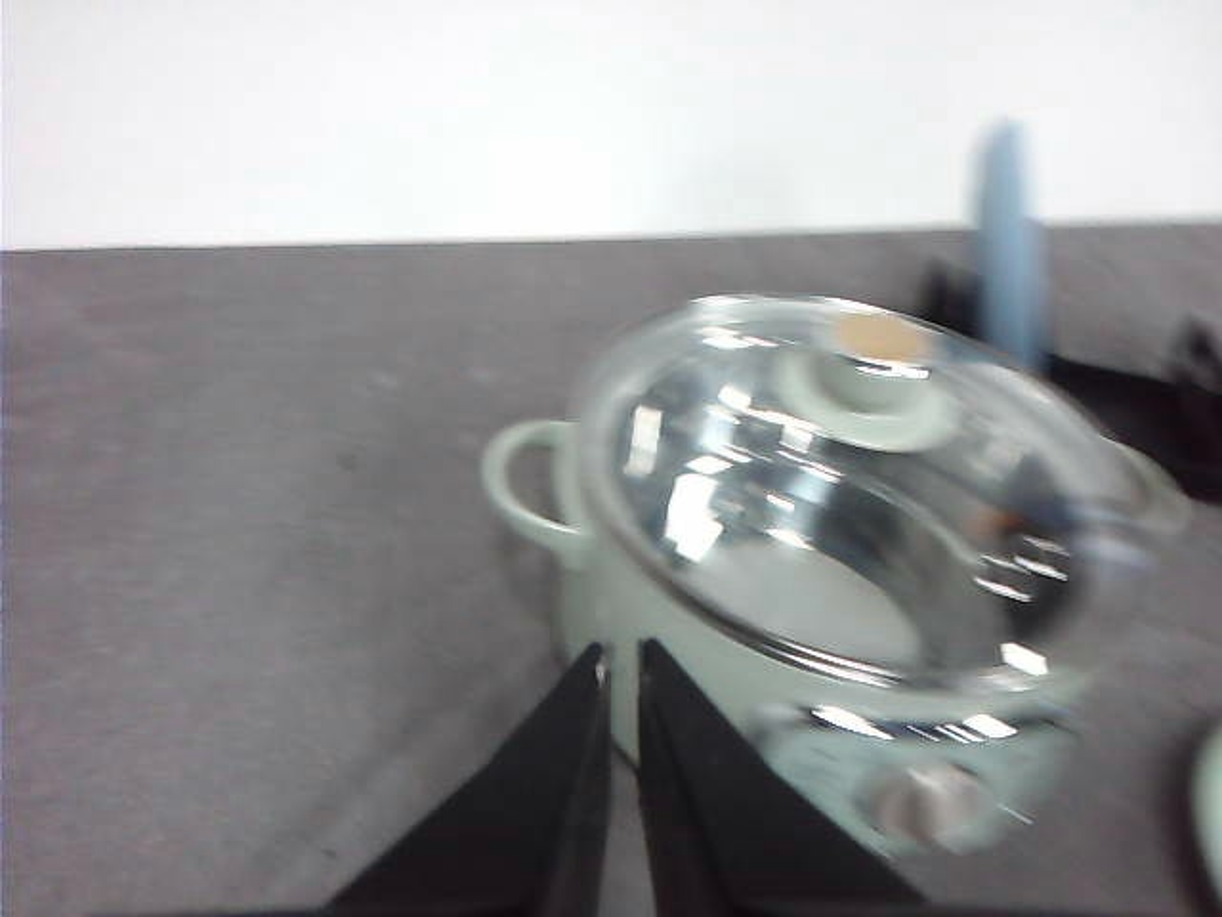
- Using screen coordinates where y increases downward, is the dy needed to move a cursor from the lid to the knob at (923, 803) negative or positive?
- positive
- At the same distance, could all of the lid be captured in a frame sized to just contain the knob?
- no
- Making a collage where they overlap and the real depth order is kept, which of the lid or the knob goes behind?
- the lid
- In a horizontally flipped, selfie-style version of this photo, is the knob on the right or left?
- left
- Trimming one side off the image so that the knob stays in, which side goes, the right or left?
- left
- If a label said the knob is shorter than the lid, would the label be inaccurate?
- no
